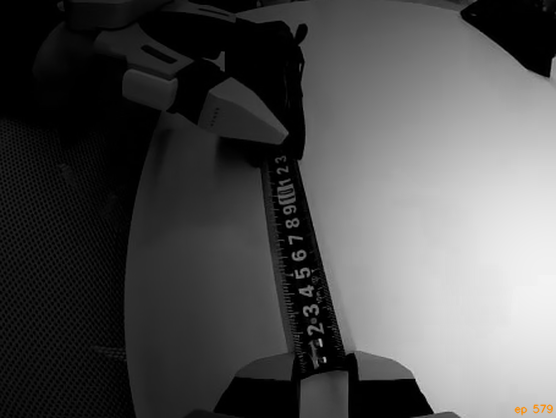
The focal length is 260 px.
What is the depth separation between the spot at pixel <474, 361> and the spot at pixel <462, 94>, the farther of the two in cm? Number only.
10.3
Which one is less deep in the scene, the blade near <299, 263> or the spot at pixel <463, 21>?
blade near <299, 263>
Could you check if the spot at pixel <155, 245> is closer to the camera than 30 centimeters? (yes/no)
yes
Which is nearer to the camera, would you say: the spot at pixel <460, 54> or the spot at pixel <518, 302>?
spot at pixel <518, 302>
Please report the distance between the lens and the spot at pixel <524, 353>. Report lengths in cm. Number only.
8.6
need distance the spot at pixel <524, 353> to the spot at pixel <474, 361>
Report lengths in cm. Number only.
4.4
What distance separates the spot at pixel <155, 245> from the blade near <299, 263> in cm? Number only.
10.8
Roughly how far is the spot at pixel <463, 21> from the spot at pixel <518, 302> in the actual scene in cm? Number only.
55.2
